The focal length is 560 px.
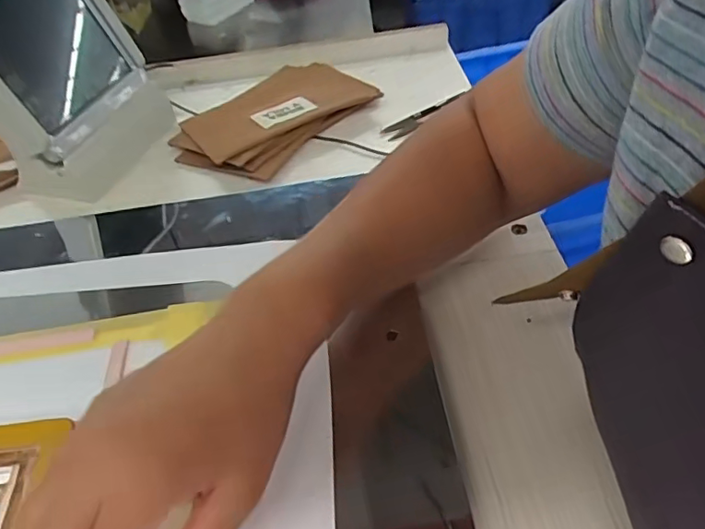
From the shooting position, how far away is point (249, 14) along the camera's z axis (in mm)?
1625

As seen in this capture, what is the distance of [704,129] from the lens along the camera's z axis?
21.7cm

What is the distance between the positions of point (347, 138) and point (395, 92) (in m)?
0.093

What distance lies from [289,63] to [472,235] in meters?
0.383

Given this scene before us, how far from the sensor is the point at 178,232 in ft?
1.457

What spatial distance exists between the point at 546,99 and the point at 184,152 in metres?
0.367

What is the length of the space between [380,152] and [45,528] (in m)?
0.399

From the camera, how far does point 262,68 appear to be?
2.168 ft

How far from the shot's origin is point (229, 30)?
168.7 centimetres

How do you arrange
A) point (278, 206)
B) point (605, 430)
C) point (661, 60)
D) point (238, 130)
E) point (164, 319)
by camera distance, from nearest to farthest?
point (661, 60)
point (605, 430)
point (164, 319)
point (278, 206)
point (238, 130)

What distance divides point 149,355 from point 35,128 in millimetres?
251

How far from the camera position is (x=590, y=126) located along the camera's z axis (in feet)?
0.959

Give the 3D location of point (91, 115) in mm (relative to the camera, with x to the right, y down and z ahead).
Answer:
(-245, -140, 526)

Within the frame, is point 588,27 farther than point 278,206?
No

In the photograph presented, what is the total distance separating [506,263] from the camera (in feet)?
1.348

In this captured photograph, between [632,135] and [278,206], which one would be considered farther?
[278,206]

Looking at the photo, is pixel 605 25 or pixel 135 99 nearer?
pixel 605 25

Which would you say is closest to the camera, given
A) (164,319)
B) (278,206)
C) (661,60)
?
(661,60)

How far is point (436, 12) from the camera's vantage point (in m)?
1.795

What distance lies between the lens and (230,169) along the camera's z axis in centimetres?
51.3

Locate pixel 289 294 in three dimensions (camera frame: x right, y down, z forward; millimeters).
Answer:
(-30, 14, 264)

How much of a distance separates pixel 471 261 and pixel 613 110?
16.2 cm

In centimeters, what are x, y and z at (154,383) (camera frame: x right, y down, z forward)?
(-8.5, 5.1, 23.9)
